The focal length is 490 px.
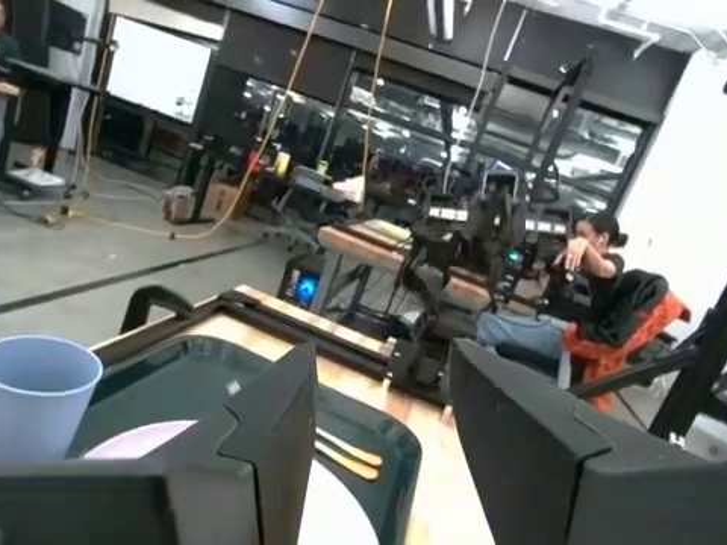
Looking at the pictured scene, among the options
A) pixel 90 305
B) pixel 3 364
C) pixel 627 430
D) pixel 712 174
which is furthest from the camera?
pixel 712 174

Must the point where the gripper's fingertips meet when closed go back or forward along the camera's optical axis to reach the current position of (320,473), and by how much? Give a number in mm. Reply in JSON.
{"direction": "forward", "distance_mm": 355}

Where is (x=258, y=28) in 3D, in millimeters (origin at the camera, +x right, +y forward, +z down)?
(-1013, 4658, -2347)

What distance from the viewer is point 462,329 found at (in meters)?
0.78

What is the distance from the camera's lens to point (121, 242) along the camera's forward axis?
12.296 feet

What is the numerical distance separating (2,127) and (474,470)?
4.27 meters

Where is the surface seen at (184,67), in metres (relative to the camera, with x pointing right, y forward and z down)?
(-1.629, 4.361, -1.862)

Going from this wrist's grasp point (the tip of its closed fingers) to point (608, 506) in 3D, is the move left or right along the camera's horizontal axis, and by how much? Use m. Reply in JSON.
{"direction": "right", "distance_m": 0.023}

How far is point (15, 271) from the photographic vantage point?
106.60 inches

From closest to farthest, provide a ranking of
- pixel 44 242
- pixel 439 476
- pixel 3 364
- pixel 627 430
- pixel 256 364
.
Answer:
pixel 627 430
pixel 3 364
pixel 439 476
pixel 256 364
pixel 44 242

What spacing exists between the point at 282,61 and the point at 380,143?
4.043 ft

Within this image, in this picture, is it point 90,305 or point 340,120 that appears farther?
point 340,120

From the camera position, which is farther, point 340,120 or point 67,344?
point 340,120

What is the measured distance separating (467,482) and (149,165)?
5.09 m

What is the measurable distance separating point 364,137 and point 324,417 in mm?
4449

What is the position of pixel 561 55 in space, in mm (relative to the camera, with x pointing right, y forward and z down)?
(1862, 4736, -2055)

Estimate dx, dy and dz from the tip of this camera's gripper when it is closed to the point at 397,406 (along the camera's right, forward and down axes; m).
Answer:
(0.047, 0.636, 0.183)

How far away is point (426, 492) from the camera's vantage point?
56.1 cm

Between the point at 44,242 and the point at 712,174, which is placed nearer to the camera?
the point at 44,242

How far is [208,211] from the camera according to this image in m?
4.83

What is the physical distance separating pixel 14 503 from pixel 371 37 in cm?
517.1

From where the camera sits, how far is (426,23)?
4.69 metres

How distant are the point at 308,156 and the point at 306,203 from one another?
0.47 m

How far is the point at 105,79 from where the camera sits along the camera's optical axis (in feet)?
13.28

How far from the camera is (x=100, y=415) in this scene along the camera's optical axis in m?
0.48

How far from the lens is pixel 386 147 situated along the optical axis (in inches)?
191.58

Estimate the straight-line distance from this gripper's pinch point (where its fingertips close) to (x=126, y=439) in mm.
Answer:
386
